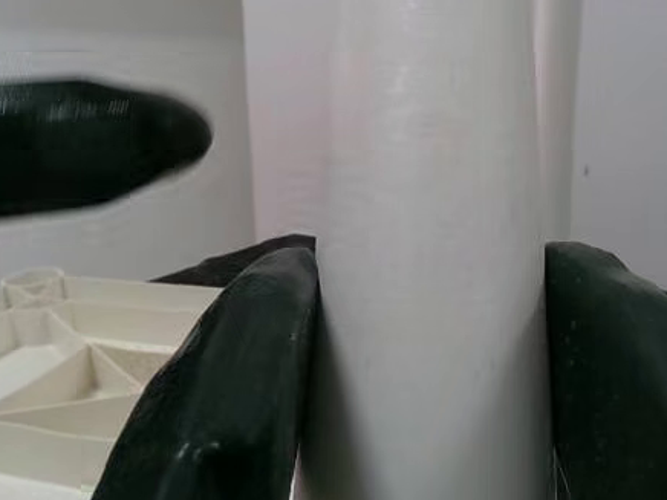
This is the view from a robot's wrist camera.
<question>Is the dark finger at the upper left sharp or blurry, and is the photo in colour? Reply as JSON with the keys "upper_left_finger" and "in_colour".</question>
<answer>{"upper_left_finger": "blurry", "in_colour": true}</answer>
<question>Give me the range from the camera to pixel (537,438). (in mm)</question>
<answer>about 79 millimetres</answer>
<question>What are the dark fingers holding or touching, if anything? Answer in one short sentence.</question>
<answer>They appear to be holding a smooth, whitish cylindrical object between them.</answer>
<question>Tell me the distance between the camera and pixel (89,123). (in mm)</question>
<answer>about 134 millimetres</answer>
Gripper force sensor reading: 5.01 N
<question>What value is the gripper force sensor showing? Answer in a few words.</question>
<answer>5.01 N</answer>
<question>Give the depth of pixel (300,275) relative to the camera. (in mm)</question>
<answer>about 79 millimetres</answer>
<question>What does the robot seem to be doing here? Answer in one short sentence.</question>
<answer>It seems to be gripping or handling an upright, pale column-like object.</answer>
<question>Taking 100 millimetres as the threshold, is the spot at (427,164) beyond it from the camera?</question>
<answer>no</answer>
